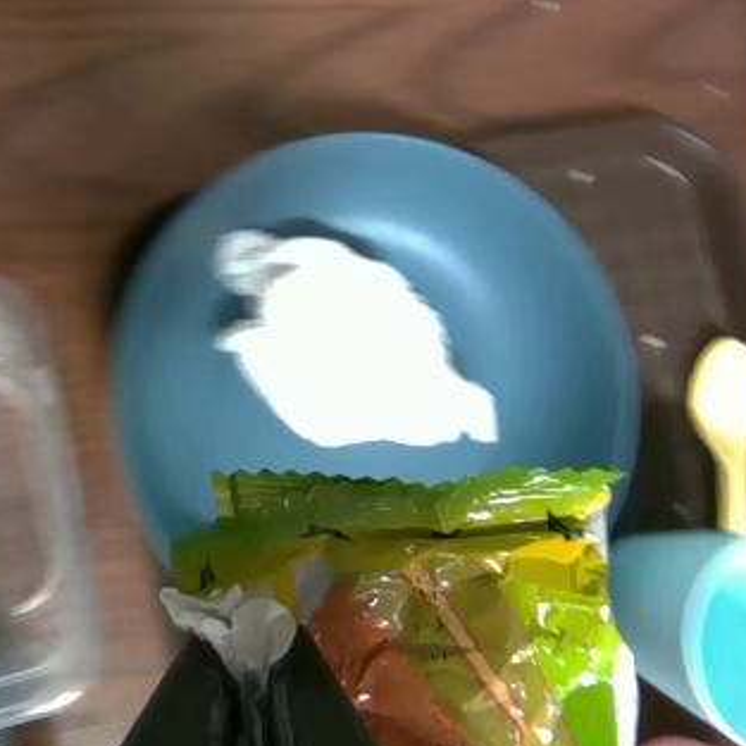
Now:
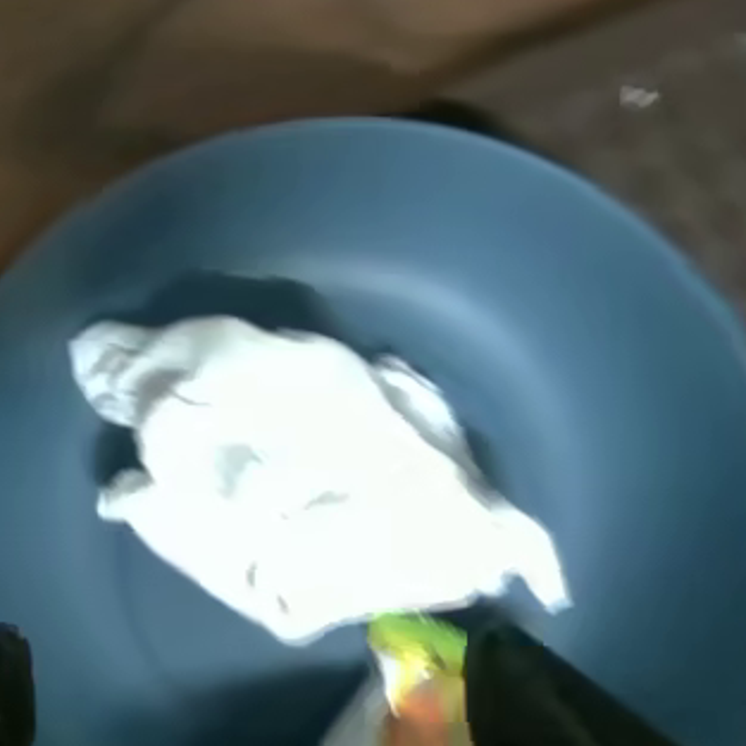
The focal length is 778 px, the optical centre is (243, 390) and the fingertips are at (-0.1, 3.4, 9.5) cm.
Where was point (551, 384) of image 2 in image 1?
[504, 322]
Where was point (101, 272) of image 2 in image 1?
[252, 203]
